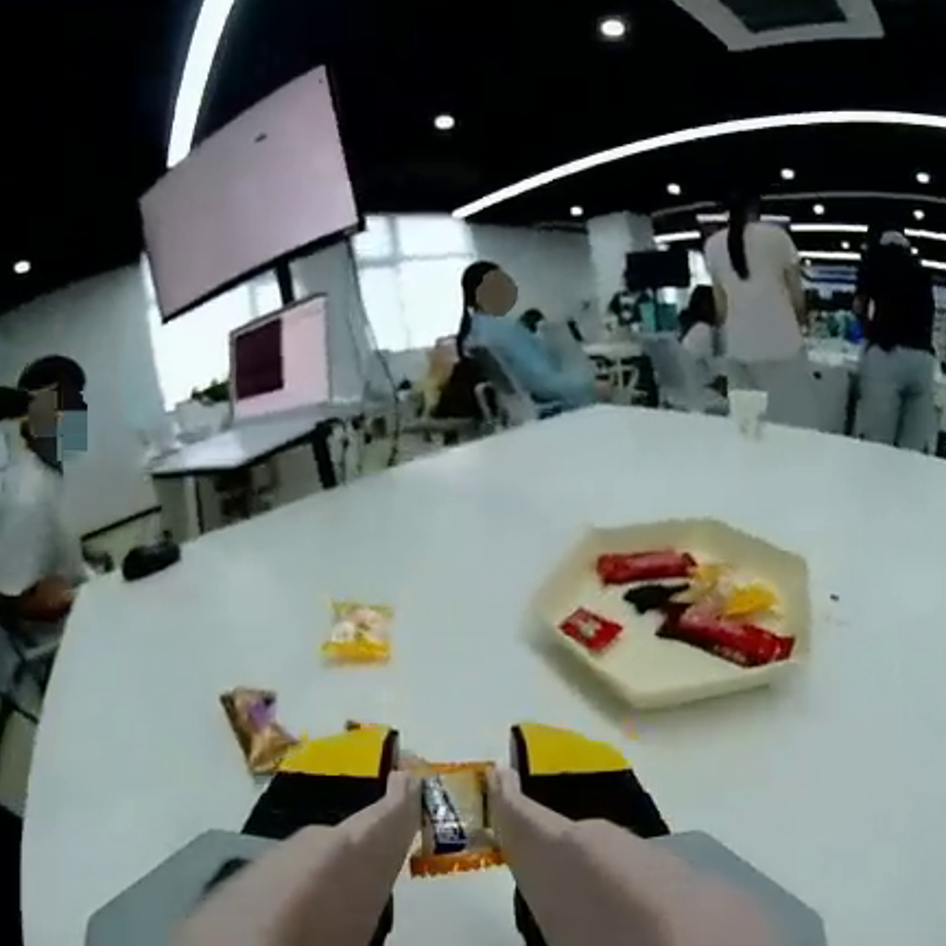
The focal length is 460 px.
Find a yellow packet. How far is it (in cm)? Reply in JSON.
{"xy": [359, 630], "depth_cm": 34.2}
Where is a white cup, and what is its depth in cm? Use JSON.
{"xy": [750, 411], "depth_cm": 66.2}
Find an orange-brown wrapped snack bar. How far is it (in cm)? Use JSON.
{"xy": [448, 820], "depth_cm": 9.9}
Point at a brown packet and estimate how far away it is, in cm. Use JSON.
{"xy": [258, 728], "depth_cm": 24.6}
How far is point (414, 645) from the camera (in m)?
0.339
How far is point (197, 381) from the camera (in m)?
3.853
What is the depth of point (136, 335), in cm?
340.6
